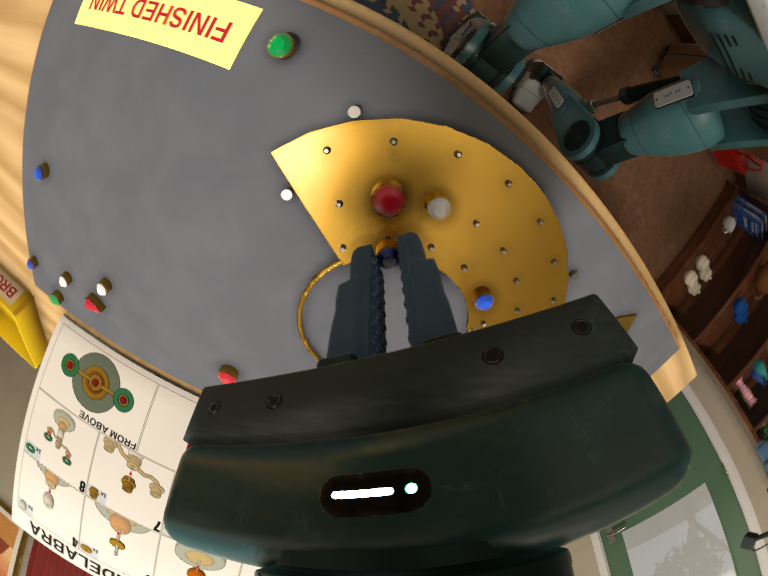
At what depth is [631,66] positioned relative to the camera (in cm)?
65.0

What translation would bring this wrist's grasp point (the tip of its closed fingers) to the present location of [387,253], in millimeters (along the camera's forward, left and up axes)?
(-8, 1, 0)

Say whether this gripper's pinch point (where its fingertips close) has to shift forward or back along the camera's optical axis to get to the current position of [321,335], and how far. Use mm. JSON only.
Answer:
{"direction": "forward", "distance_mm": 60}

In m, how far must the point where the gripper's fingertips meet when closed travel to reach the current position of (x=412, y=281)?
0.04

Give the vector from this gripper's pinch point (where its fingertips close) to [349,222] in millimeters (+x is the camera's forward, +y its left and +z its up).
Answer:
(9, 21, 19)

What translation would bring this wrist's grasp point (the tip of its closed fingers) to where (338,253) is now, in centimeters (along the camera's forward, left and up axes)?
(2.0, 2.9, 0.4)

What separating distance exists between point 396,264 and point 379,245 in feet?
0.04

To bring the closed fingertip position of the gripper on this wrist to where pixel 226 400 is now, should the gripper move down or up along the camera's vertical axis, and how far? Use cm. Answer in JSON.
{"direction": "down", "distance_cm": 4.6}

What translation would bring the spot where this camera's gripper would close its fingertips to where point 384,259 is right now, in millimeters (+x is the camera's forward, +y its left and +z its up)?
(-8, 3, -2)

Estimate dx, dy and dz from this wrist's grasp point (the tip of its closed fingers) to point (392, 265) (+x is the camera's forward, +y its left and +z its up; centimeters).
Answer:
(-0.6, -0.1, -0.5)

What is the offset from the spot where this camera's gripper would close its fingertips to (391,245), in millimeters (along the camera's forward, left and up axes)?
(-6, -1, 5)

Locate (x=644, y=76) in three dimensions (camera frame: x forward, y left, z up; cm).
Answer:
(66.0, -101.5, 82.4)

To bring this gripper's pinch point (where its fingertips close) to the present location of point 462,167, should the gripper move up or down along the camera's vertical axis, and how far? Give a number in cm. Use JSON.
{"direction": "up", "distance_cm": 4.6}

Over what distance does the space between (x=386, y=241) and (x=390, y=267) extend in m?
0.01

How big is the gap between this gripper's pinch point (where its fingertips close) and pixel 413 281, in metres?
0.05

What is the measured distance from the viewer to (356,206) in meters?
0.16

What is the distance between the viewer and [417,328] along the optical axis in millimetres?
90

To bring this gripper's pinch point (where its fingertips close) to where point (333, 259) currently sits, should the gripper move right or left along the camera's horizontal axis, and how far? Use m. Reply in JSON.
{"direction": "left", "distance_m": 0.033}

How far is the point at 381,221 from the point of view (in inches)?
6.35
